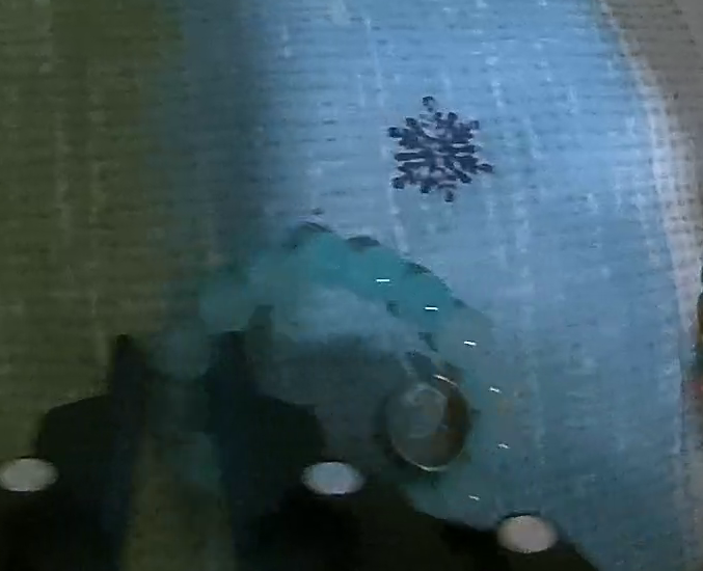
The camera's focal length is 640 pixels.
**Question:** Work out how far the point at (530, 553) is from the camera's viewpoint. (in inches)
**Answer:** It's about 3 inches away.

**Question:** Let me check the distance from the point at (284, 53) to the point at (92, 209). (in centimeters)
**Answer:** They're about 5 centimeters apart.

